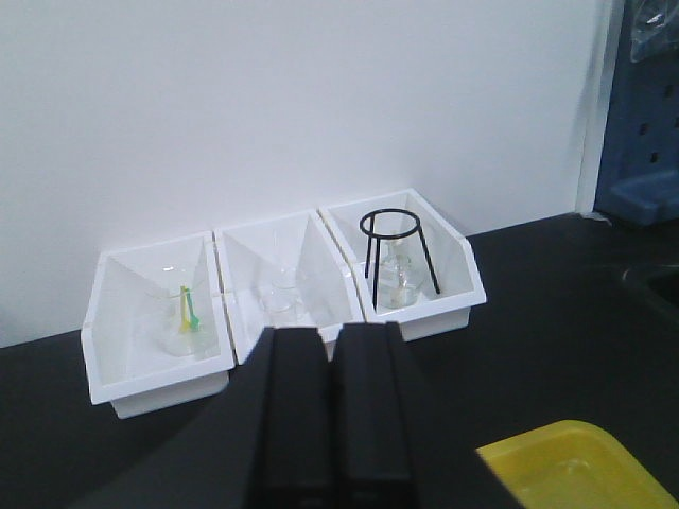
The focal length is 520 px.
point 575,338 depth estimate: 64.9 centimeters.
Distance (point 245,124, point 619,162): 61.6 centimeters.
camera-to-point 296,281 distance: 77.7 centimeters.
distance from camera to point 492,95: 78.3 centimeters.
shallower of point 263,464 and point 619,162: Point 263,464.
